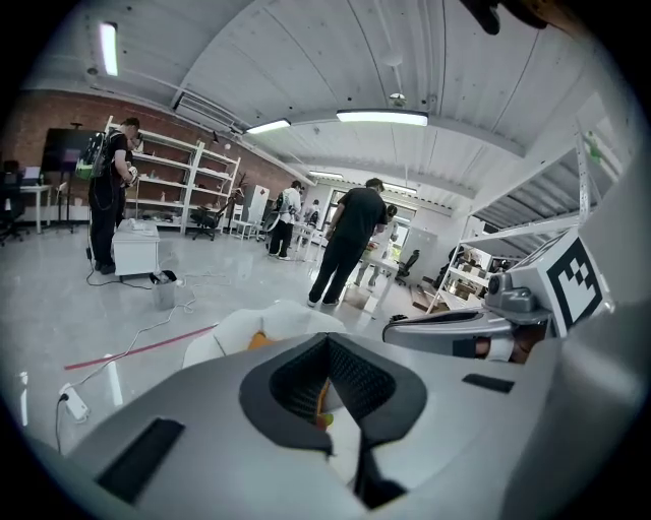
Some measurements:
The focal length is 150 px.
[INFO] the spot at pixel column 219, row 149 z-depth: 297.4 centimetres
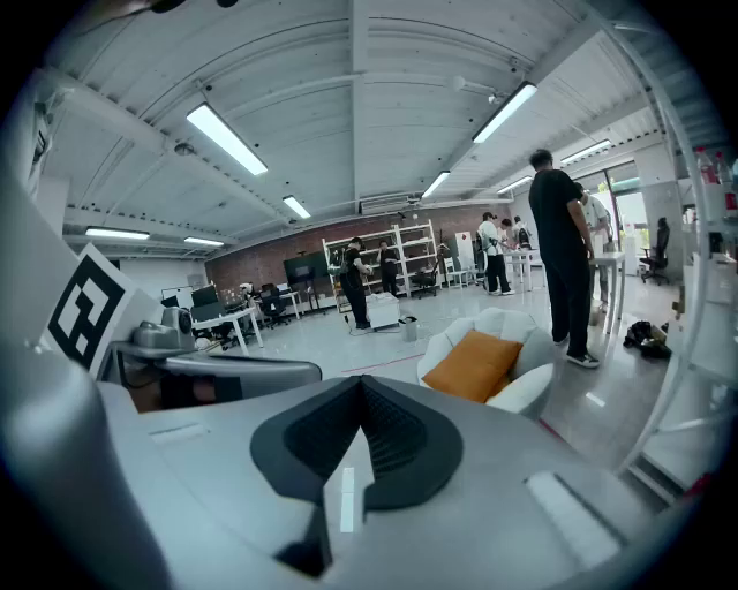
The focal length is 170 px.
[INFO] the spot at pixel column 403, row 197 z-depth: 446.6 centimetres
